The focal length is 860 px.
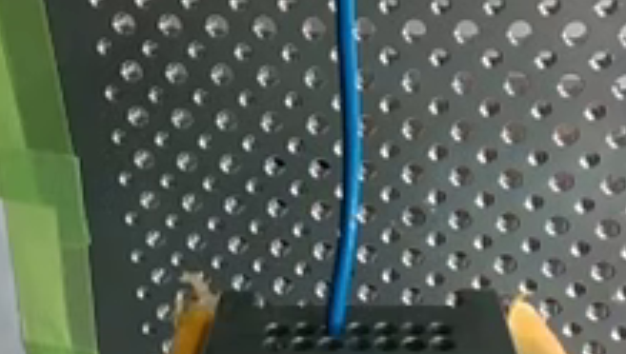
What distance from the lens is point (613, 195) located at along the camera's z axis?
0.342m

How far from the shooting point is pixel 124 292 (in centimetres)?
41.7

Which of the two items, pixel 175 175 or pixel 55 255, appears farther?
pixel 55 255

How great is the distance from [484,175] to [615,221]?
56mm

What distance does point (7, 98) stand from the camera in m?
0.388

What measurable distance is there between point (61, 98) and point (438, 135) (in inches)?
6.49

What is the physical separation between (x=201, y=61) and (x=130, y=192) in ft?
0.244

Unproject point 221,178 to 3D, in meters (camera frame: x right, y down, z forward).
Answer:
(-0.040, 0.001, 0.379)

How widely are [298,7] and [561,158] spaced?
0.120m

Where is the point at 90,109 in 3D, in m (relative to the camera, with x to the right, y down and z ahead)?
(-0.097, -0.029, 0.380)

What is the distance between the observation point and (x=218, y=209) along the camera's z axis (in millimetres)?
386

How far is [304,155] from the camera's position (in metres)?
0.366

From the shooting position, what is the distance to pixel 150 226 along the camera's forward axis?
1.307 ft

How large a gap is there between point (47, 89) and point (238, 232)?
4.07 inches

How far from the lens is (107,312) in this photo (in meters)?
0.425

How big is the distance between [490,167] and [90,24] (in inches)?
6.90

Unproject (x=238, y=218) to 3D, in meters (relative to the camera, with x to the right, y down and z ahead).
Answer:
(-0.033, 0.019, 0.386)

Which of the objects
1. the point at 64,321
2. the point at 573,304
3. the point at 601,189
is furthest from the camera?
the point at 64,321

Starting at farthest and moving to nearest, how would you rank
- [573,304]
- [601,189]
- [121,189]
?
[121,189], [573,304], [601,189]

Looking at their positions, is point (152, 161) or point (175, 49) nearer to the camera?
point (175, 49)

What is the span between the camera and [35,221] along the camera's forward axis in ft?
1.350

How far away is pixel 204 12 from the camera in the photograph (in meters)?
0.350

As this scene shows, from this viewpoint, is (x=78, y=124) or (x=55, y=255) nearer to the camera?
(x=78, y=124)
